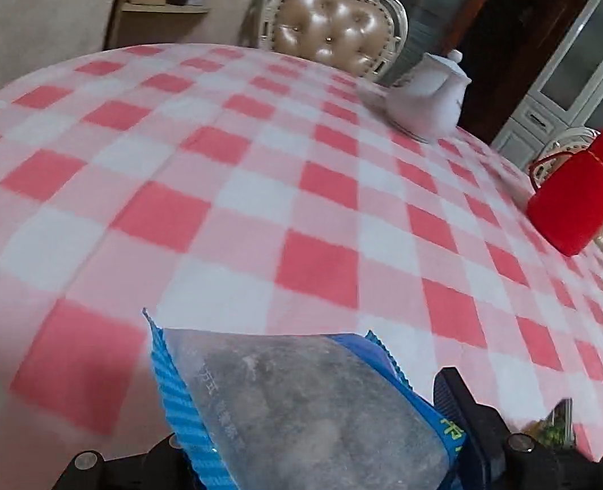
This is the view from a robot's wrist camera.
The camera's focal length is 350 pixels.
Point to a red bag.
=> red bag not visible
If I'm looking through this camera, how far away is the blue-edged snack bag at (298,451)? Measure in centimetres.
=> around 6.8 cm
